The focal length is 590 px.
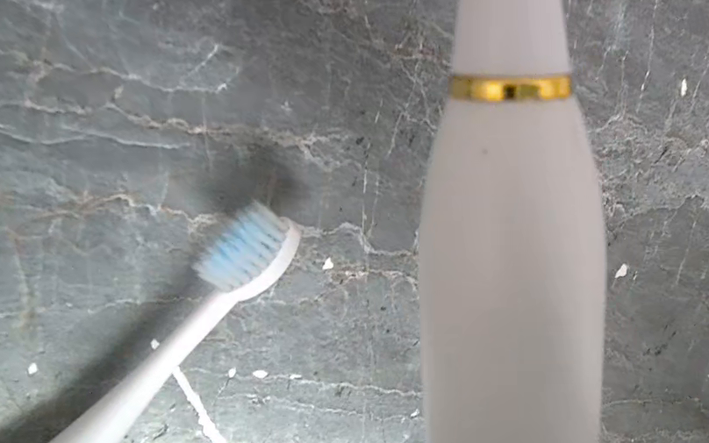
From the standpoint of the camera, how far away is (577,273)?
65mm

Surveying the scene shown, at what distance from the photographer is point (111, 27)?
0.499ft

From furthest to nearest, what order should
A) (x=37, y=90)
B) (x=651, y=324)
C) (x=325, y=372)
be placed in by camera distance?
(x=651, y=324)
(x=325, y=372)
(x=37, y=90)

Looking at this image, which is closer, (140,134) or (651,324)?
(140,134)

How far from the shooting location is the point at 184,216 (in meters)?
0.166

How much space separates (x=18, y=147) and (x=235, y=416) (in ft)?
0.270

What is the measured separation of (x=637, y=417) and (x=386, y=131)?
161 millimetres

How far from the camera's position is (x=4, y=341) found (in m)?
0.163

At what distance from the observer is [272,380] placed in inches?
7.19

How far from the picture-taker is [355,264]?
0.180 m

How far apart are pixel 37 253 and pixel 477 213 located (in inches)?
4.98

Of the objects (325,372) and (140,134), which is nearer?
(140,134)

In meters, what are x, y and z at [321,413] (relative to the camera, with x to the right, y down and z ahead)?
(-0.008, 0.055, 0.189)

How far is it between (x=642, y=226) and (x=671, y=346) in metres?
0.058

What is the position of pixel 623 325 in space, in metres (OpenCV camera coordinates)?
(0.106, 0.039, 0.215)

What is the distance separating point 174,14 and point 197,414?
0.098 meters

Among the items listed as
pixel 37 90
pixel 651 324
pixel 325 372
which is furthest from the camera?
pixel 651 324

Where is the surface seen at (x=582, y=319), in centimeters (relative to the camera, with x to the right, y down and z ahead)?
(2.7, 1.1, 6.7)

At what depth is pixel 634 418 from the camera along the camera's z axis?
0.229 m

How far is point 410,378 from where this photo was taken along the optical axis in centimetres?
19.4

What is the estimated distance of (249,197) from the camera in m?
0.168

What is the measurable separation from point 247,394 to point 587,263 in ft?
0.442
